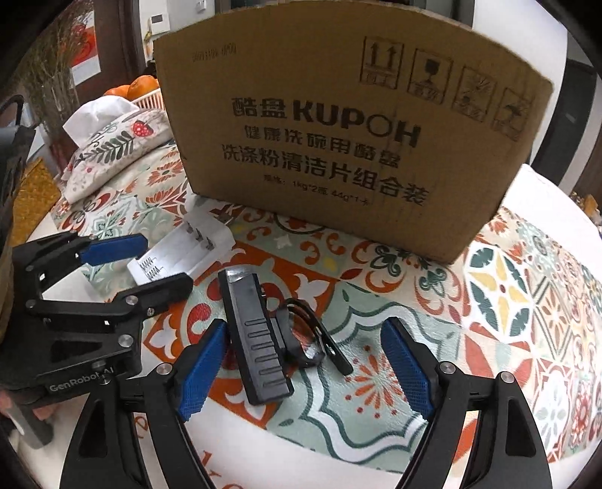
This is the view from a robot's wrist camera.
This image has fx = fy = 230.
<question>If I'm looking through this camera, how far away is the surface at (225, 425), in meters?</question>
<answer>Roughly 0.092 meters.</answer>
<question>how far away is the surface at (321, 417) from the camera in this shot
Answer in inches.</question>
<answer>It's roughly 3.8 inches from the lens.</answer>
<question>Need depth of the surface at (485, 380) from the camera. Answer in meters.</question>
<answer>I'd estimate 0.061 meters.</answer>
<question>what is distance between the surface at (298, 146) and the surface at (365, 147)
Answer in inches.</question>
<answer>roughly 1.5 inches</answer>
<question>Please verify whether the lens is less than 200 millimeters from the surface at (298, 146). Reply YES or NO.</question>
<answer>YES.</answer>
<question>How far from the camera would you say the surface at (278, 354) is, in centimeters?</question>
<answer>10.1 centimeters or so.</answer>
